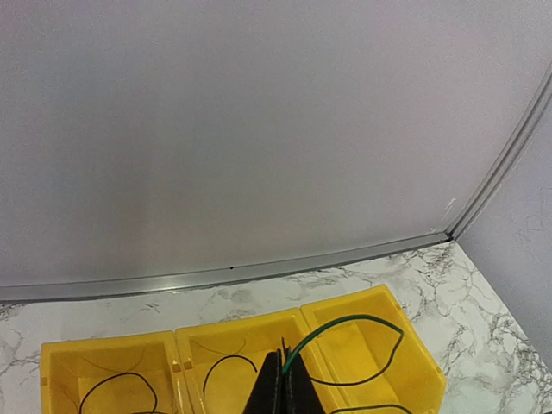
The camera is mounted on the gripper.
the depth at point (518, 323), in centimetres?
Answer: Looks like 45.1 centimetres.
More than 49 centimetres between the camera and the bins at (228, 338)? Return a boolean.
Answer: False
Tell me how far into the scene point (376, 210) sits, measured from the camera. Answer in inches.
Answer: About 17.2 inches from the camera.
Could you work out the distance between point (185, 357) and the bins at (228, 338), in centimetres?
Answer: Straight line: 5.1 centimetres.
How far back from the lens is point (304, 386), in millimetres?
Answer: Depth: 69 millimetres.
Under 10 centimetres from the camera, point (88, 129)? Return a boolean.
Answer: False
